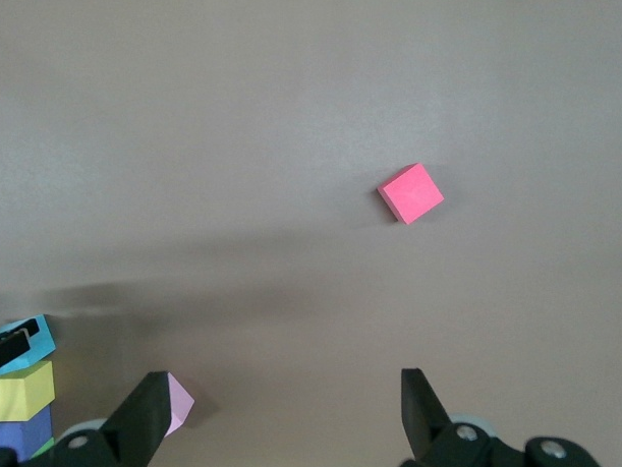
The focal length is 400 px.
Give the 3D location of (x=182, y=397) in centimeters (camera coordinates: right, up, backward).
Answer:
(-19.5, -25.0, -59.9)

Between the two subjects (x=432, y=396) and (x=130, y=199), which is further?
(x=130, y=199)

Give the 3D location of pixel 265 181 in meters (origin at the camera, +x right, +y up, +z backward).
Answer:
(-0.066, 0.075, -0.570)

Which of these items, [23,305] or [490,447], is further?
[23,305]

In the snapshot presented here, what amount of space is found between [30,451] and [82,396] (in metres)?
0.091

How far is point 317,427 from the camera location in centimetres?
61.9

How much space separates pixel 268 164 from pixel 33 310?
0.426 meters

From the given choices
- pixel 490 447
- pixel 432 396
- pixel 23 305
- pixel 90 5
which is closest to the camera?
pixel 490 447

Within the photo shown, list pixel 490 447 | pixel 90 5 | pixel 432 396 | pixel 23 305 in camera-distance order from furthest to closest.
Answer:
1. pixel 23 305
2. pixel 90 5
3. pixel 432 396
4. pixel 490 447

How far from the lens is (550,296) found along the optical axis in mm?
586

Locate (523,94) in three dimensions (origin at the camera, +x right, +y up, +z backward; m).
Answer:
(0.300, 0.197, -0.548)

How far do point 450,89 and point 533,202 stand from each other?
20.5 centimetres

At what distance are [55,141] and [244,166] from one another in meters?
0.278

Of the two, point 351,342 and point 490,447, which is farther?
point 351,342

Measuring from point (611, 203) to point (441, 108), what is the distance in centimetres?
28.7

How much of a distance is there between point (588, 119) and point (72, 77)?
73.6cm

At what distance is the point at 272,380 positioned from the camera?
610mm

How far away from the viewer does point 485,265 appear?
58.1cm

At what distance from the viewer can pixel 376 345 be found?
0.600 metres

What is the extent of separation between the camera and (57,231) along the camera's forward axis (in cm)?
58.5

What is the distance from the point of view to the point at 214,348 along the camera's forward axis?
60.5cm

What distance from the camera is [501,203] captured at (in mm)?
568

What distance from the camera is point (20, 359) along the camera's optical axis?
1.787 ft
